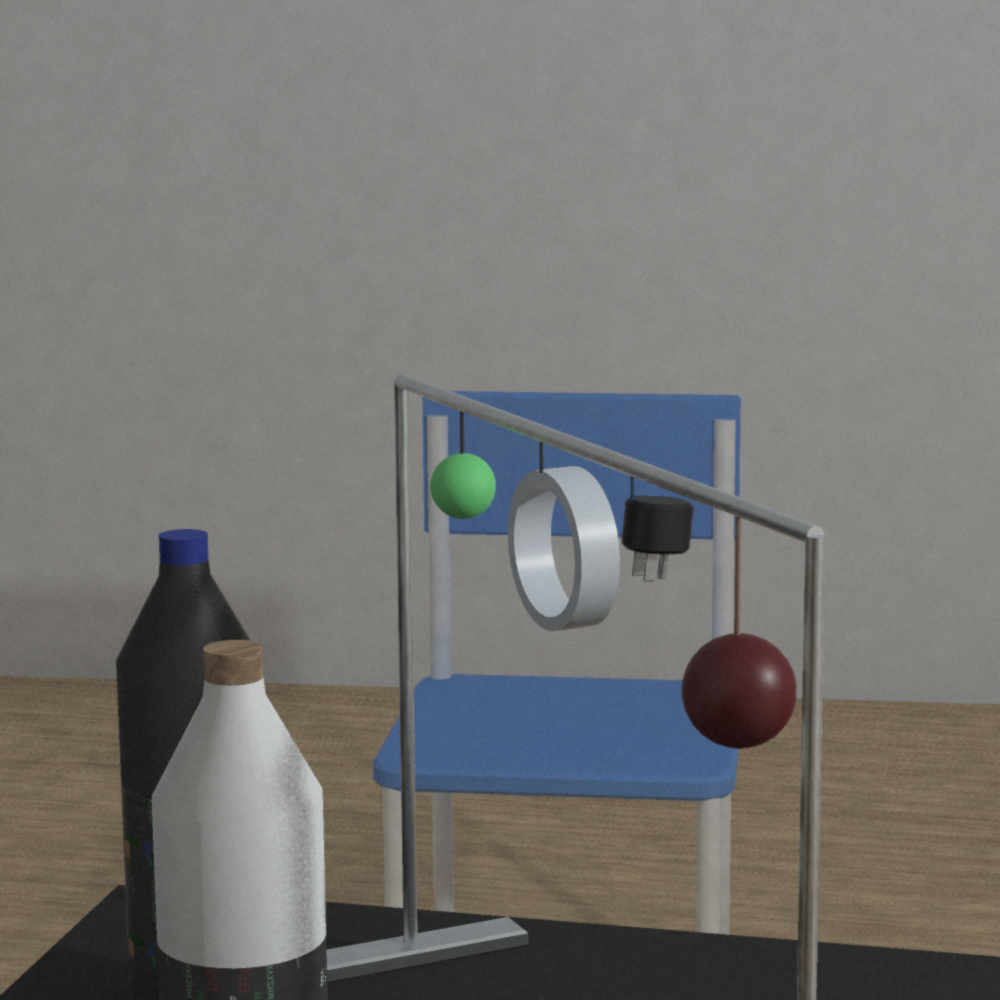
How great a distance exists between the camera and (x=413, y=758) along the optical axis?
163.7 centimetres

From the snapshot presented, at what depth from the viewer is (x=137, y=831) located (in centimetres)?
153.4

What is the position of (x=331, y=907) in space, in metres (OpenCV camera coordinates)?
(-0.119, 0.288, 1.762)

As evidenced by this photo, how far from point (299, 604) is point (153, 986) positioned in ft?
11.18

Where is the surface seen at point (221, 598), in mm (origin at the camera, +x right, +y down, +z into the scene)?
(-171, 61, 1531)

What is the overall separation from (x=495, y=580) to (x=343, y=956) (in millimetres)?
3251

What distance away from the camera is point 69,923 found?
3.75 meters

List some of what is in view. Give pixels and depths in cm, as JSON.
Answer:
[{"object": "ball", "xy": [739, 690], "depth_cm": 120.0}, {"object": "plug", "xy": [656, 532], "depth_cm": 130.3}]

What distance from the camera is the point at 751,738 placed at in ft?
3.97

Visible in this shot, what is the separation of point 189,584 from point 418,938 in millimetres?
319

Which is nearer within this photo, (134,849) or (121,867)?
(134,849)

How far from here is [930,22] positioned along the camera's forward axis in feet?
14.97

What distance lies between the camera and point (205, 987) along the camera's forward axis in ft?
4.15

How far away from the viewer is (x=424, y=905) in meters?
3.81

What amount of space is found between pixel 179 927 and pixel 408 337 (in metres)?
3.58

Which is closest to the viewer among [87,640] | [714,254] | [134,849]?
[134,849]

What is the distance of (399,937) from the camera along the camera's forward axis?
1675mm

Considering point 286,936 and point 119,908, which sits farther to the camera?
point 119,908
